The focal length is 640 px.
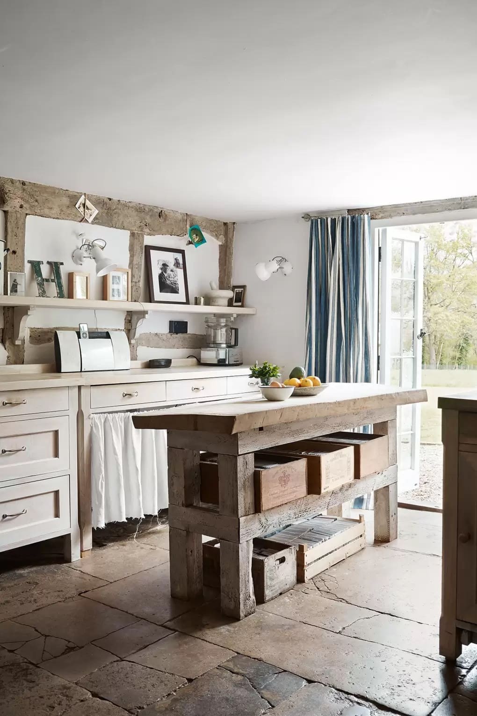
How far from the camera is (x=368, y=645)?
8.34ft

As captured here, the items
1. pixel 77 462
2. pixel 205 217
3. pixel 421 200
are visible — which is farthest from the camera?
pixel 205 217

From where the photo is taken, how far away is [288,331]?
215 inches

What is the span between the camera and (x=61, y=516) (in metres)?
3.60

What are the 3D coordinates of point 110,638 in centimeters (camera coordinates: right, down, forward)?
(-53, 116, 263)

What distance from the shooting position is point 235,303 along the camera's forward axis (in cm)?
573

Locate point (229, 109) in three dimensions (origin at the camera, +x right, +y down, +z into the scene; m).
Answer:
(-0.04, -1.09, 2.78)

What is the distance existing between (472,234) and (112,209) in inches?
264

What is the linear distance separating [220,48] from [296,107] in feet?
2.15

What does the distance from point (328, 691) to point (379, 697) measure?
0.57 ft

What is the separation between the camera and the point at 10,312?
4098 millimetres

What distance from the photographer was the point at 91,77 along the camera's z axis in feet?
7.97

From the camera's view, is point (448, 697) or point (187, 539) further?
point (187, 539)

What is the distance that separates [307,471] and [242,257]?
296cm

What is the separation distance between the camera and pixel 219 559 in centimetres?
315

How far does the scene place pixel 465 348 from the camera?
31.9 feet

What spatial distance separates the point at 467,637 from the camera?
2.38 metres

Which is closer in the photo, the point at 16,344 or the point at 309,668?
the point at 309,668

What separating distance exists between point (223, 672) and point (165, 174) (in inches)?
111

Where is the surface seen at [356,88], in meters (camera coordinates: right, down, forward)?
(0.47, -1.07, 2.54)

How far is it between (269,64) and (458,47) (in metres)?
0.66

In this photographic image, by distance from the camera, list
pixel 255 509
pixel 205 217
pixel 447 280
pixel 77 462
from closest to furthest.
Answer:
pixel 255 509, pixel 77 462, pixel 205 217, pixel 447 280

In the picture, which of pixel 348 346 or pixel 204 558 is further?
pixel 348 346
